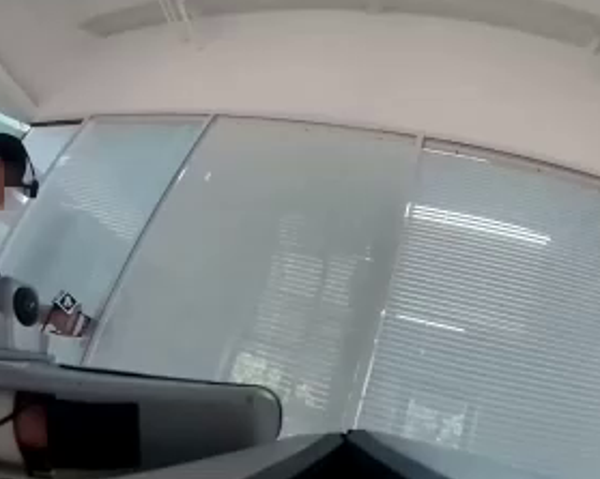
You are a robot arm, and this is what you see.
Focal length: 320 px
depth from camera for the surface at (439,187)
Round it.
50 inches
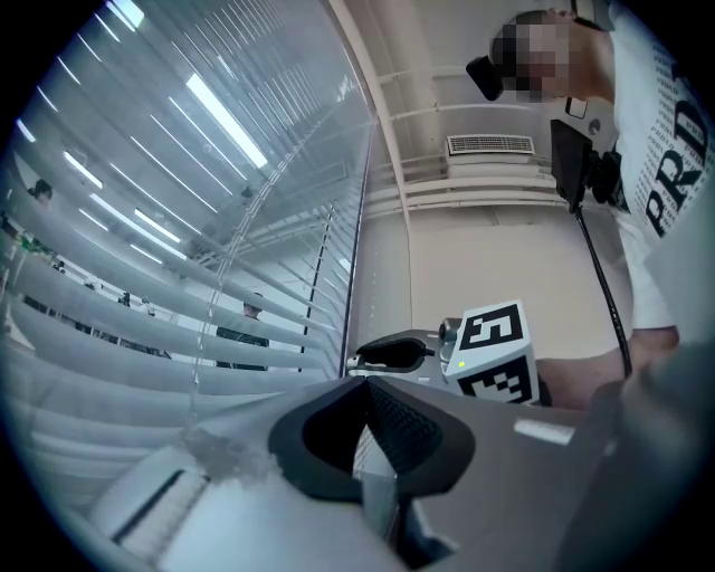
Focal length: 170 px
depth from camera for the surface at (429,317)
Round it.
57 inches
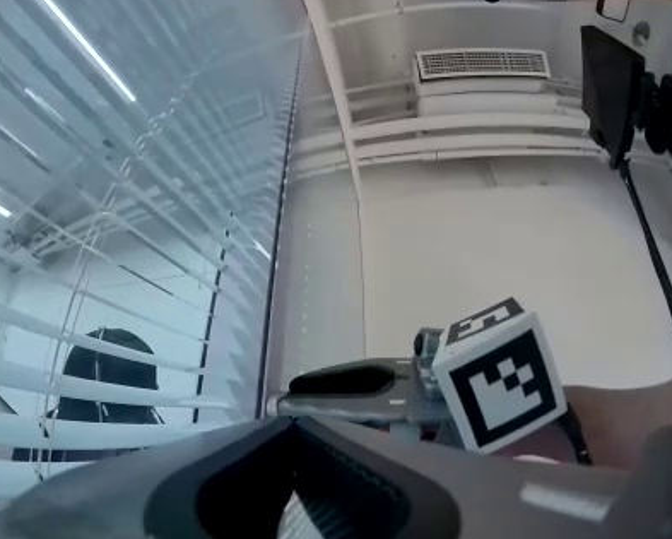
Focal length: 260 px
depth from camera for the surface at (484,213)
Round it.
72 inches
